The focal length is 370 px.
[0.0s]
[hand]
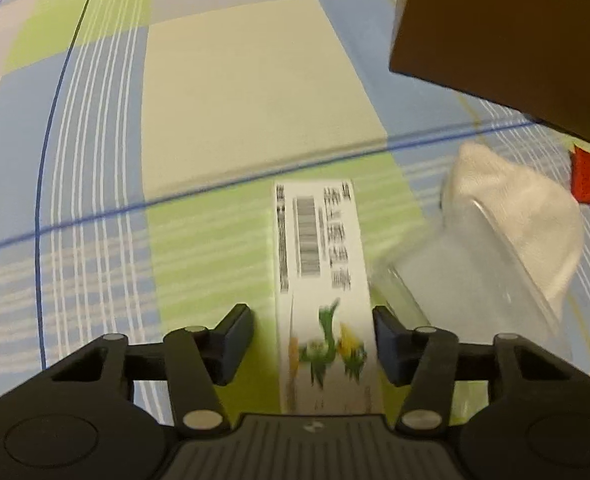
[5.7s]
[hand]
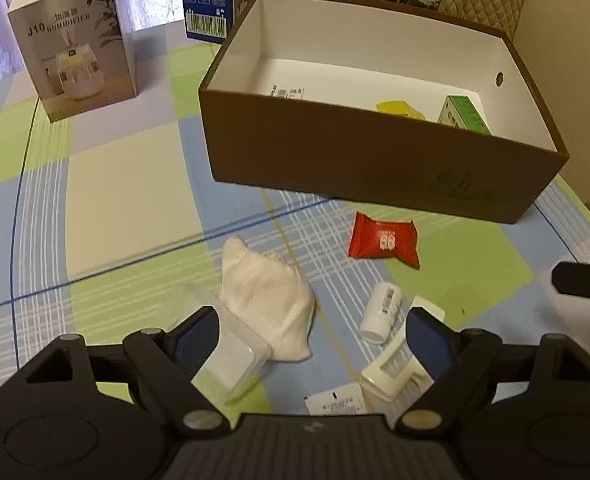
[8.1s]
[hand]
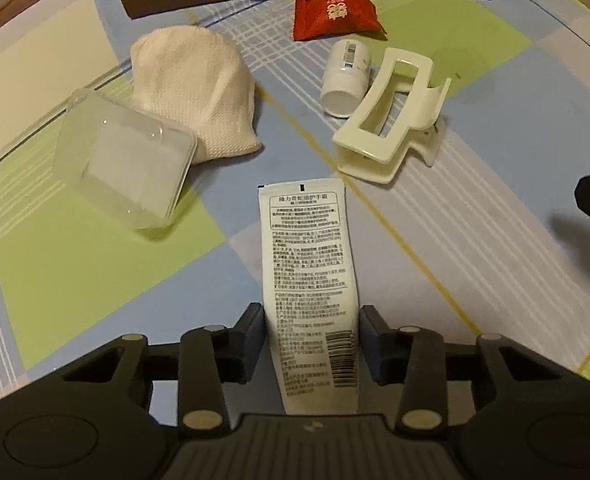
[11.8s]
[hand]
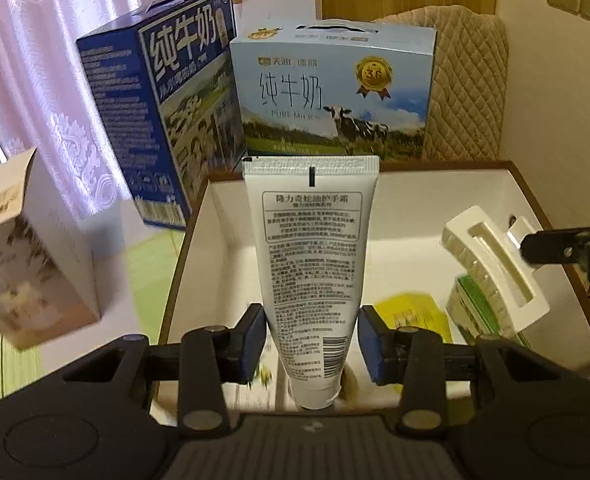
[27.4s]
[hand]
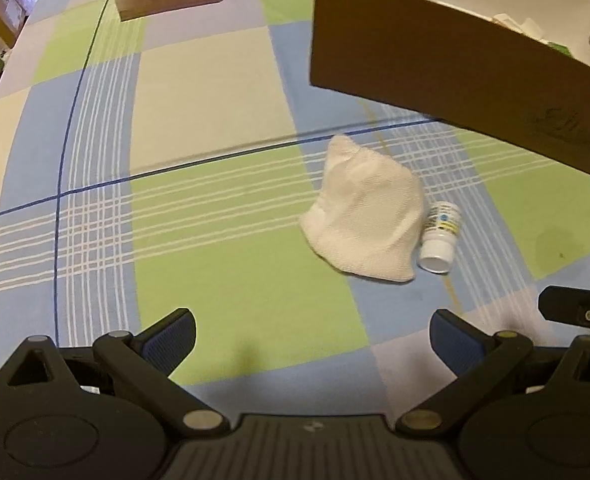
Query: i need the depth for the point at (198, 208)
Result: 27.8 centimetres
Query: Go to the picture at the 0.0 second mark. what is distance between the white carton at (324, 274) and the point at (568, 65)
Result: 20.9 centimetres
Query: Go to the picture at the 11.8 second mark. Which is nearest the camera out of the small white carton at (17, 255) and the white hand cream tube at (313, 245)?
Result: the white hand cream tube
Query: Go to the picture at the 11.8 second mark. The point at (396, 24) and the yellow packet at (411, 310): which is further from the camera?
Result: the point at (396, 24)
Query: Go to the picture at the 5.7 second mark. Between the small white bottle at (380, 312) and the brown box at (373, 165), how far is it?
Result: 13.1 centimetres
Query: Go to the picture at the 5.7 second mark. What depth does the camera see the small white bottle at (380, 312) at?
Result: 28.8 centimetres
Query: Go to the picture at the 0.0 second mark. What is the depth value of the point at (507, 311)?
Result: 15.1 centimetres
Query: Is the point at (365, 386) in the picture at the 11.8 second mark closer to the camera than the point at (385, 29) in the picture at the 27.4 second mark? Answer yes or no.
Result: no
